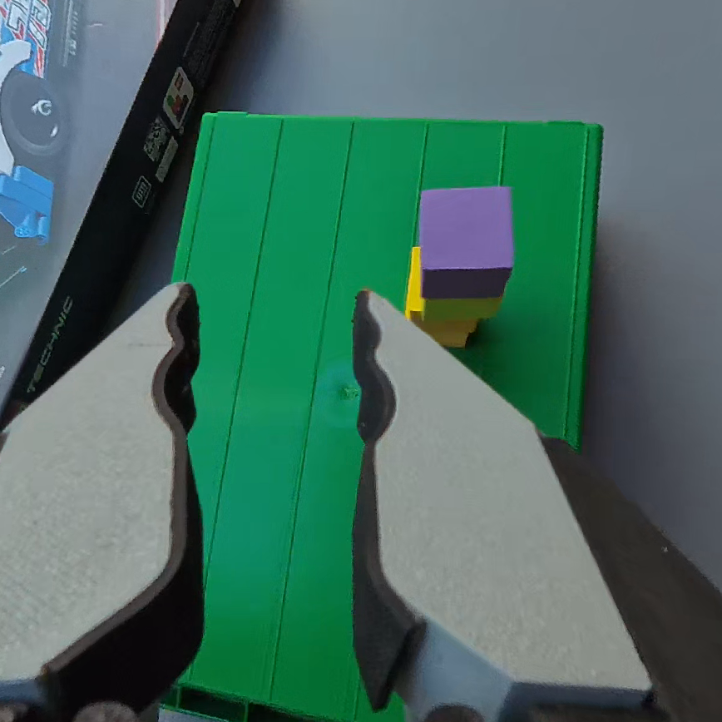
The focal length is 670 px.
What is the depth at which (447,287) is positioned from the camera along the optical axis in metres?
0.224

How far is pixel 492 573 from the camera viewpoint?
77 mm

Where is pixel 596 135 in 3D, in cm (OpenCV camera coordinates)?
(10.0, -9.8, 30.8)

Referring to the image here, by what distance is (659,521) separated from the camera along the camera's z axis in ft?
1.215

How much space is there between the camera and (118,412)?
0.094 meters

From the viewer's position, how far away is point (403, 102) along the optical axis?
434mm

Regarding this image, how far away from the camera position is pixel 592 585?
77 millimetres

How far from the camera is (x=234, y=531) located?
281mm

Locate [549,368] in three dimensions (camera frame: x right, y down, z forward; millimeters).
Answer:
(75, 4, 287)

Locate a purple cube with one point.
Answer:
(464, 226)

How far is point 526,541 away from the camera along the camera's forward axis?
0.081 m

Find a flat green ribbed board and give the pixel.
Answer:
[274,222]
